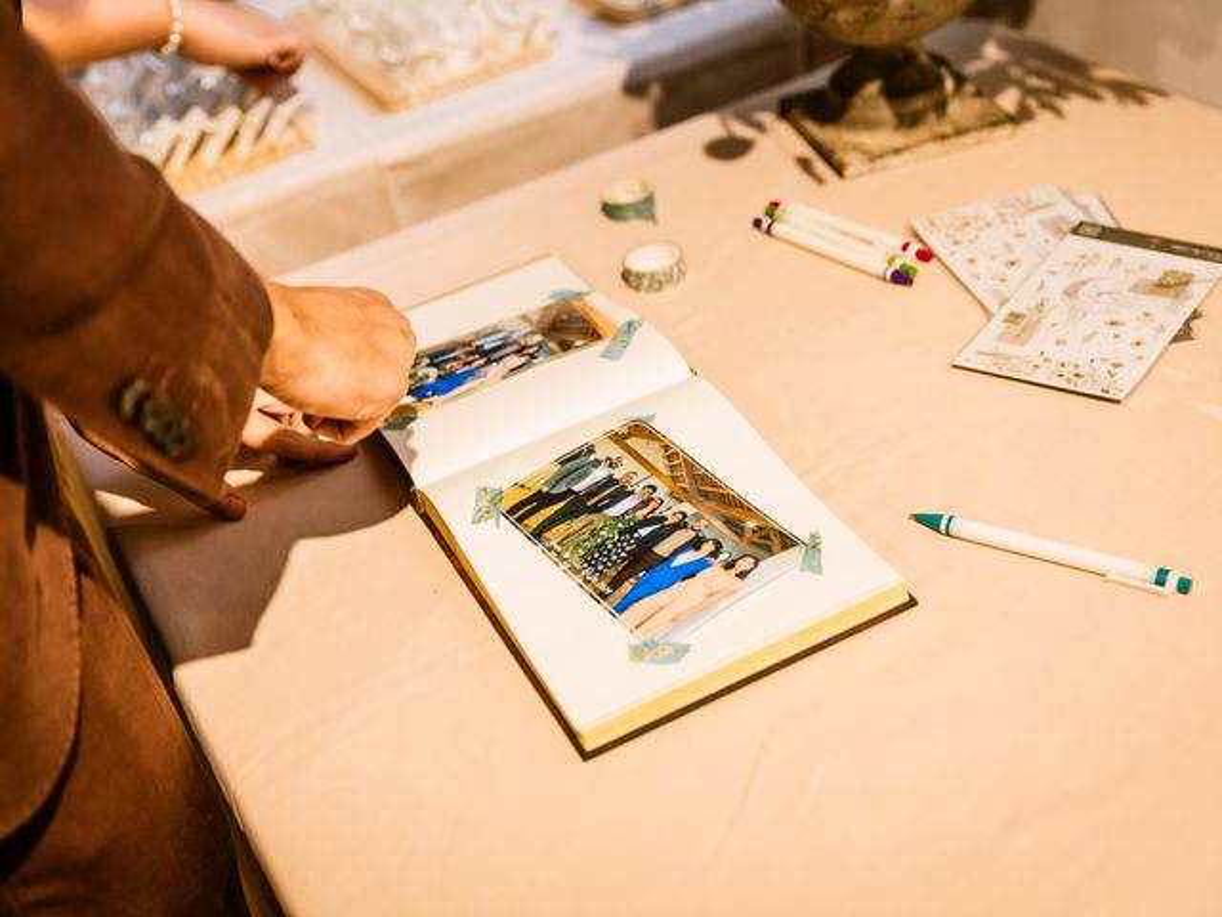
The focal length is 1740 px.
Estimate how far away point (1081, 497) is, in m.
0.87
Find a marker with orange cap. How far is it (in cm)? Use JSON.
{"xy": [844, 228], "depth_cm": 108.1}
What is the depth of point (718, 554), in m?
0.85
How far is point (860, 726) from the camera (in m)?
0.79
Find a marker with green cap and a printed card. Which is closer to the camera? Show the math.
Marker with green cap: at (1058, 553), depth ≈ 84.0 cm
Printed card: at (1005, 237), depth ≈ 106.0 cm
Comparison: 84.0 < 106.0
Closer to the camera: marker with green cap
